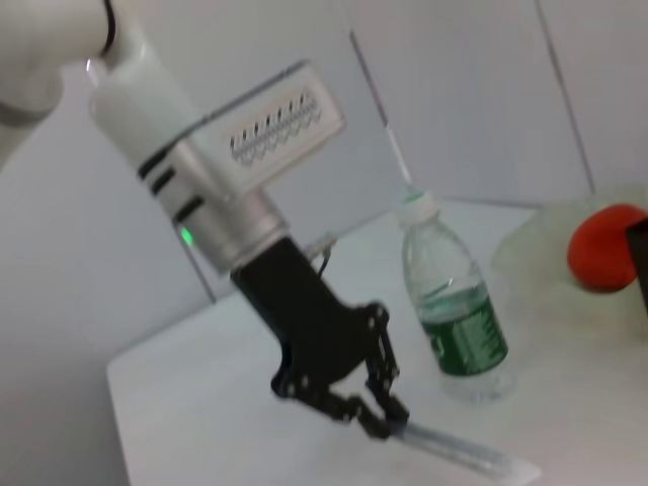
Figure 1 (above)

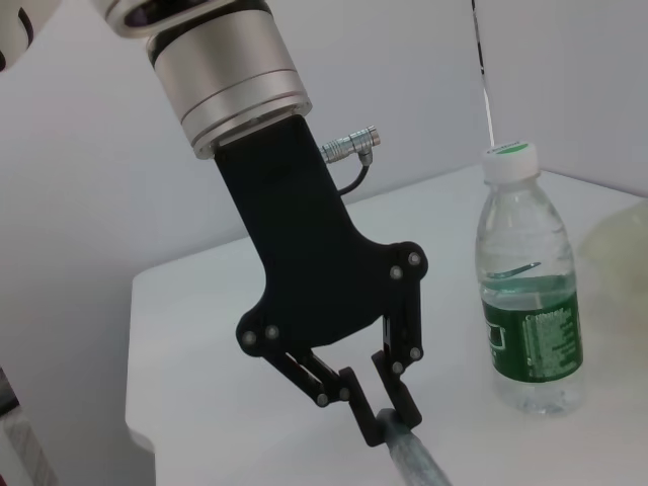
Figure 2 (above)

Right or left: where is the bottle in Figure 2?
right
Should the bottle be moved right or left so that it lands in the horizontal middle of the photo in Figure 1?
left
